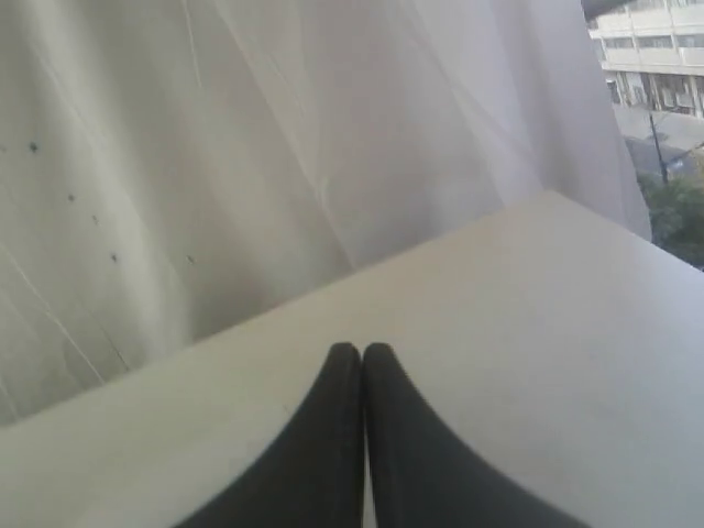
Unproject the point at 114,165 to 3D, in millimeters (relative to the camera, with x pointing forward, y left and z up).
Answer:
(784, 339, 108)

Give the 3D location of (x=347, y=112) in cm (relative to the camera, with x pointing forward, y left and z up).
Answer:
(75.8, 0.5, 17.9)

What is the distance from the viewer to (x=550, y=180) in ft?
2.61

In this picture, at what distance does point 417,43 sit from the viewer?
0.73 meters

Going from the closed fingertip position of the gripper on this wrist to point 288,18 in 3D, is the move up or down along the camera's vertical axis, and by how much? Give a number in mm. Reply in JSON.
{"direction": "up", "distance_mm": 328}

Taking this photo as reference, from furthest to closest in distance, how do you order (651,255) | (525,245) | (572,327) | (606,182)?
(606,182) > (525,245) > (651,255) > (572,327)

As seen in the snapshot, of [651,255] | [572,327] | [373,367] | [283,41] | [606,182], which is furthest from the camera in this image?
[606,182]

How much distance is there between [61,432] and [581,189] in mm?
783

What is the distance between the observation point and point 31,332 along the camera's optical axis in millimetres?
882

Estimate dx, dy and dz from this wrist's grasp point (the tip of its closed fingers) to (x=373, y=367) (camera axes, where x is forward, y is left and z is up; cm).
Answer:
(-1.7, -0.3, 1.0)

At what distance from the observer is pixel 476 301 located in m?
0.56

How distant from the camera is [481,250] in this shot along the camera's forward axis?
66.1 centimetres

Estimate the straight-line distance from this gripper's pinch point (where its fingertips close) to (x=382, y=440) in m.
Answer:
0.04

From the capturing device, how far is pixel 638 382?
1.226 ft

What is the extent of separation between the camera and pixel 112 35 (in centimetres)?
73.0

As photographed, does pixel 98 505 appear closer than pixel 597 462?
No

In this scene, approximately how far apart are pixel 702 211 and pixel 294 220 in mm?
1892

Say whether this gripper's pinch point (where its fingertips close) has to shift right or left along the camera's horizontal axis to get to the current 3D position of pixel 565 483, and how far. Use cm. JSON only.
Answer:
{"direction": "right", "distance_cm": 12.7}

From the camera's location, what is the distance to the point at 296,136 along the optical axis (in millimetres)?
767

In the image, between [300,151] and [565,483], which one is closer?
[565,483]

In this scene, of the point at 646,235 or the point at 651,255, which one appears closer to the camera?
the point at 651,255

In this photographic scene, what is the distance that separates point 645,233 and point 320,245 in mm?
482

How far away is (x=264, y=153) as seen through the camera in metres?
0.77

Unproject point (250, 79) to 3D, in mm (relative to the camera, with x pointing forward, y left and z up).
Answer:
(743, 137, 220)

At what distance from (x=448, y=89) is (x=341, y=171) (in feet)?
0.61

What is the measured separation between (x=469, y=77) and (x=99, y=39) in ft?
1.64

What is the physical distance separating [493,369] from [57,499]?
45.7 centimetres
